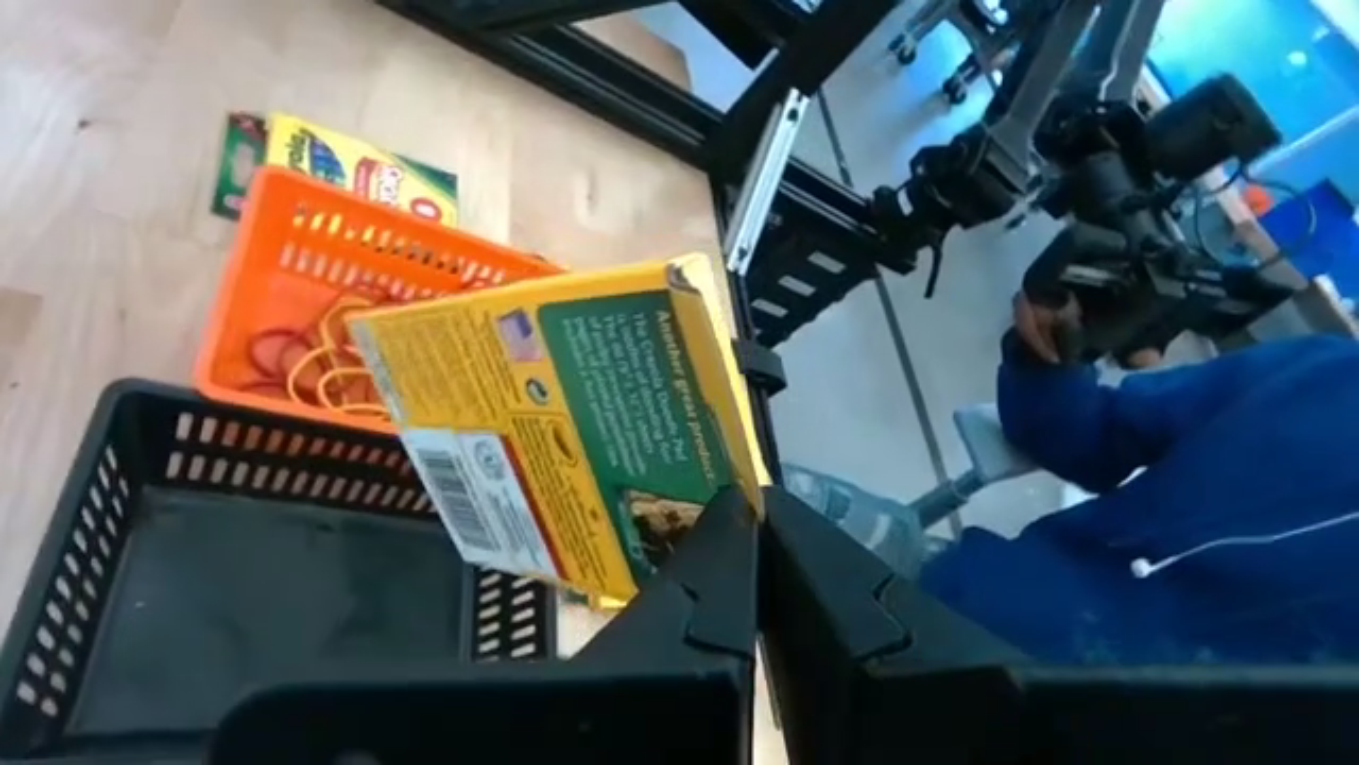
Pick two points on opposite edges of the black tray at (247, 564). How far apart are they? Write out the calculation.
True span ~ 15.0 cm
Edge pixels: (32, 568), (474, 568)
Span in pixels = 474 - 32 = 442 px
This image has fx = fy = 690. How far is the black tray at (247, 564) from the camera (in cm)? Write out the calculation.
Distance from the camera = focal length * true span / span in pixels = 690 * 15.0 / 442 = 23.4 cm
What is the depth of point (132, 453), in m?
0.23
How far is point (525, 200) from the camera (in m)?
0.45
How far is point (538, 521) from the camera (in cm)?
13.9
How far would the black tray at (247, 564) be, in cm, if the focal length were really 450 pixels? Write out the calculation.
Distance from the camera = focal length * true span / span in pixels = 450 * 15.0 / 442 = 15.3 cm
